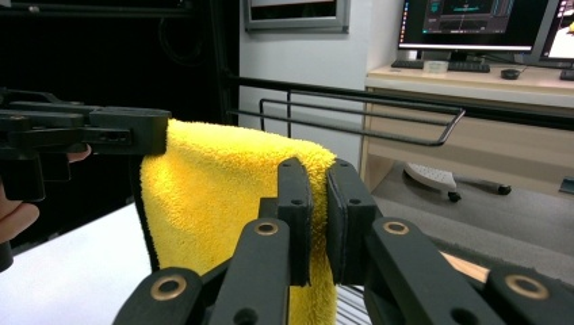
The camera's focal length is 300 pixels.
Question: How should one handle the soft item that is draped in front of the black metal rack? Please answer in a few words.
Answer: Pinch it firmly by its edge.

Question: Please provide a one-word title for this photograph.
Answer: Towel

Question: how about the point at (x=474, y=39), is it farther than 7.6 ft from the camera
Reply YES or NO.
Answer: NO

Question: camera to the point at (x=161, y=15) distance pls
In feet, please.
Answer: 4.4 ft

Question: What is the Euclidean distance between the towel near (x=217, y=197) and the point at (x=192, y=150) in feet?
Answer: 0.1 ft

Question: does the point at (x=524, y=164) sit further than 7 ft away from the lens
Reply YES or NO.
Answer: NO

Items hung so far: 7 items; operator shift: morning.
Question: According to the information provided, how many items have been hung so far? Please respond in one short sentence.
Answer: So far, 7 items have been hung.

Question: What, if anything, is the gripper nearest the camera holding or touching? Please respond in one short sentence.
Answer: The gripper is holding a yellow towel between its black fingers.

